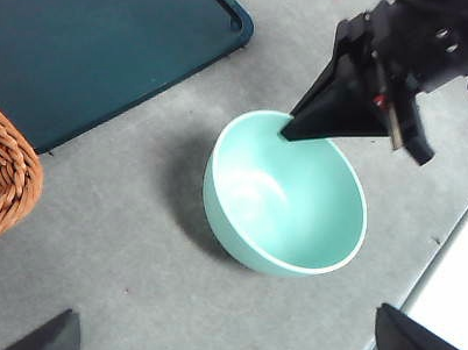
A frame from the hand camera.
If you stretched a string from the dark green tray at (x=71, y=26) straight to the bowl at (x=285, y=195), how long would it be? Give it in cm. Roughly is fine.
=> 22
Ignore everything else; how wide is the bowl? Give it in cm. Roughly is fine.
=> 12
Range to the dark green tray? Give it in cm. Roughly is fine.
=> 43
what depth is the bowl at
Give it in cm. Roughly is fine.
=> 41
